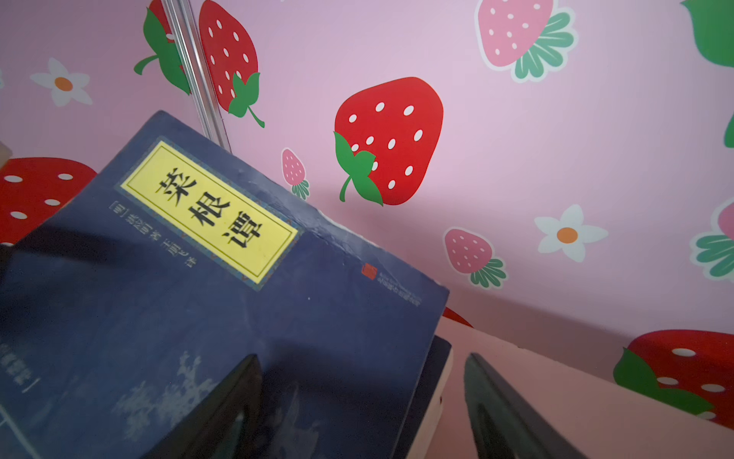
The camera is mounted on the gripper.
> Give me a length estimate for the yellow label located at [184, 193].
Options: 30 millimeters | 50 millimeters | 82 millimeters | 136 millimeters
82 millimeters
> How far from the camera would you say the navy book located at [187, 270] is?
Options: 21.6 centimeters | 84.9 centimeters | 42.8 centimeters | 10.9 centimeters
10.9 centimeters
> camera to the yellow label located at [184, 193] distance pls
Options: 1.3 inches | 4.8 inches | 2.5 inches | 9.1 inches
4.8 inches
